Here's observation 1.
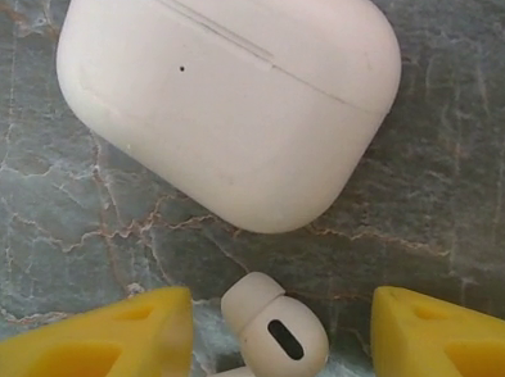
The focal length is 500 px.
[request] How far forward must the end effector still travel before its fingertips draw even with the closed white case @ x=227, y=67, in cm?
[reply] 0.5 centimeters
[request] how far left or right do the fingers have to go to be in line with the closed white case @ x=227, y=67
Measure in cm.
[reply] 0.9 centimeters left
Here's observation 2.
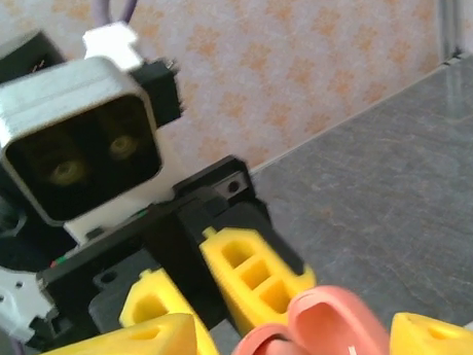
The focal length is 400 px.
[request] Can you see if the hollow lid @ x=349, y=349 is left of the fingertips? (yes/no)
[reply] no
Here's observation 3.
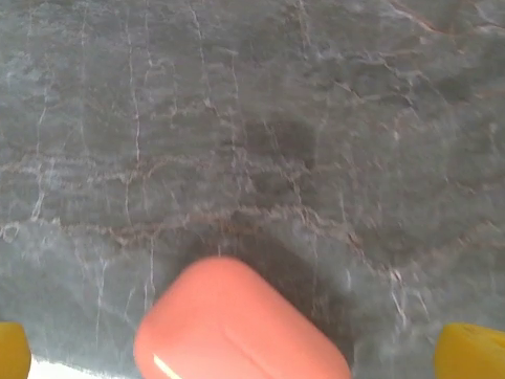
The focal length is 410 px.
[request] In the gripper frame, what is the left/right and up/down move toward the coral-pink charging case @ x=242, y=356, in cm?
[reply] 0.3 centimeters right and 1.4 centimeters down
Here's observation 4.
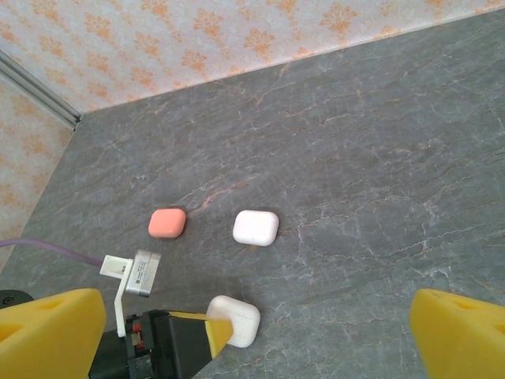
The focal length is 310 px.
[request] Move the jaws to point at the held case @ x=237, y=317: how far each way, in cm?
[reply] 2.0 centimeters left and 19.4 centimeters down
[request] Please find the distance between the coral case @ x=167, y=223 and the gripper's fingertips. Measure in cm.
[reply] 38.4 centimeters
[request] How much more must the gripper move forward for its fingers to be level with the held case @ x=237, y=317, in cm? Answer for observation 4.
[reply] 16.3 centimeters
